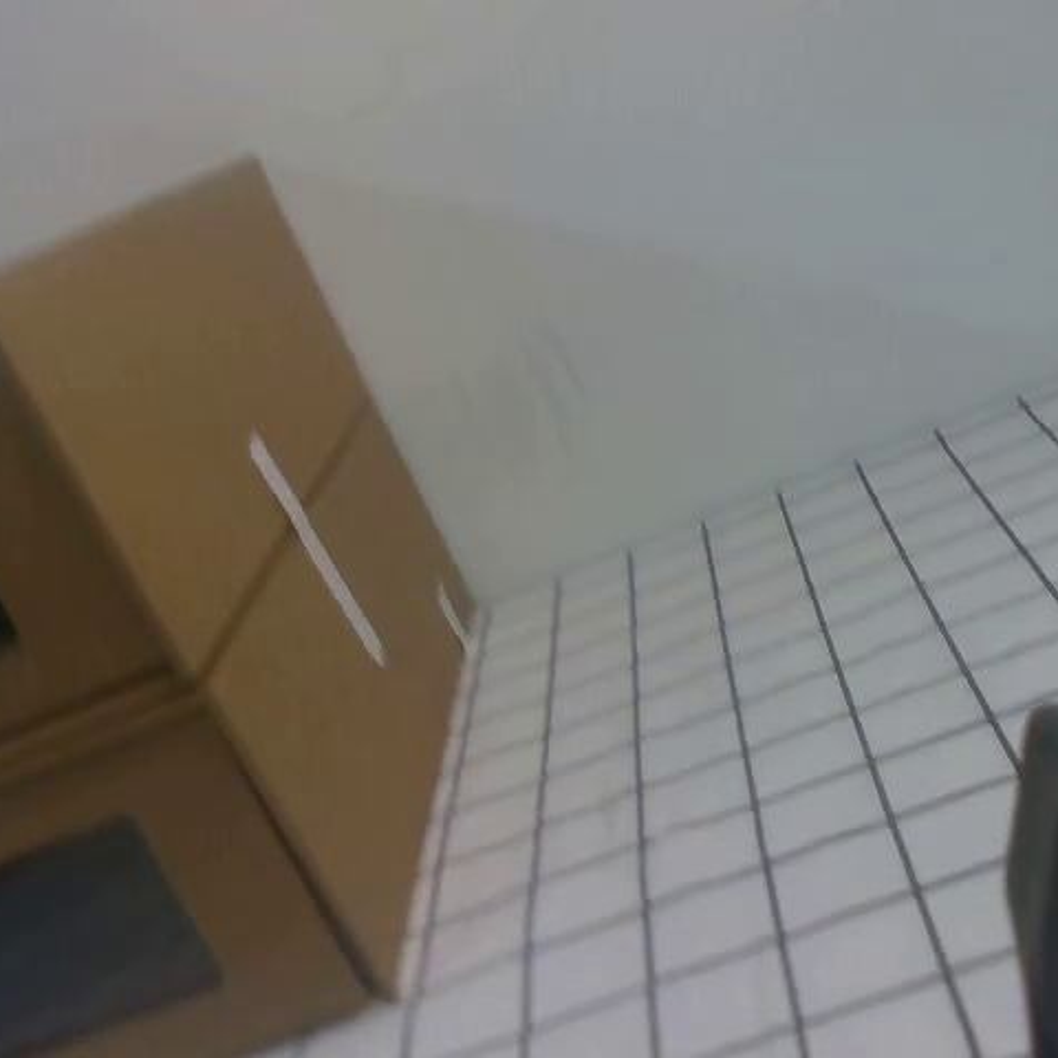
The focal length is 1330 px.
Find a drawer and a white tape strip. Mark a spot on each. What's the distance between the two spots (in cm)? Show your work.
Drawer: pixel (170, 336), depth ≈ 50.3 cm
White tape strip: pixel (263, 461), depth ≈ 54.8 cm
Difference in the image plane ≈ 5.0 cm
Depth difference = 54.8 - 50.3 = 4.5 cm
Total distance = √(difference in the image plane² + depth difference²) = √(5.0² + 4.5²) = 6.7 cm
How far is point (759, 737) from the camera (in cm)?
54.3
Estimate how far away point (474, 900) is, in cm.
53.0
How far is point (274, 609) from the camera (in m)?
0.51
